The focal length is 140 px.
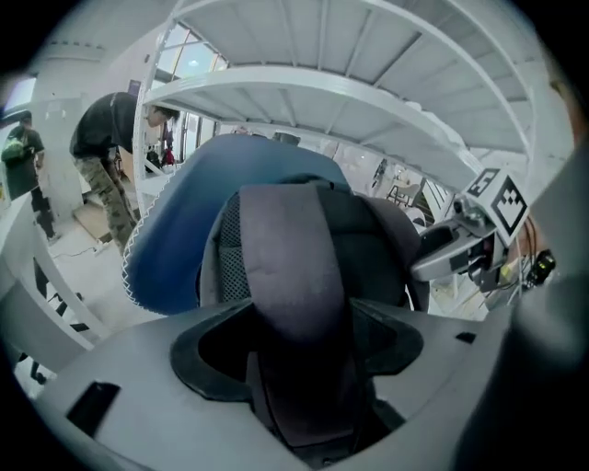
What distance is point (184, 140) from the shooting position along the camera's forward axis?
3.333 m

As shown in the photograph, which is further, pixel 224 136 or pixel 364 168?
pixel 364 168

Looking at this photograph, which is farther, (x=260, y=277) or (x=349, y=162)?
(x=349, y=162)

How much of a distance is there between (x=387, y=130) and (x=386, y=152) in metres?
0.389

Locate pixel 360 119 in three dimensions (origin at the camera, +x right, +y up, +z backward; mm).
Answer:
(254, 467, -441)

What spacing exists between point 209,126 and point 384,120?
6.564 meters

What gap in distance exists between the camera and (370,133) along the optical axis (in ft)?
1.844

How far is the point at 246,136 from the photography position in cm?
17.9

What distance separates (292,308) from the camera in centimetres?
7.5

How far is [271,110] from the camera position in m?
0.569

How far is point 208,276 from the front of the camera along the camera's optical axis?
95 millimetres

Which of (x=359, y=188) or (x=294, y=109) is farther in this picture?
(x=359, y=188)

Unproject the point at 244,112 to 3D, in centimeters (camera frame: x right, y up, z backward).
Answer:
(-30.0, 68.4, -60.8)

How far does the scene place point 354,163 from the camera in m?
1.157

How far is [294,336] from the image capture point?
0.243 ft

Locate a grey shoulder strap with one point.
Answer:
(289, 275)

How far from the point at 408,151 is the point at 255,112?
33.49 inches

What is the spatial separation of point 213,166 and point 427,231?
0.353 meters
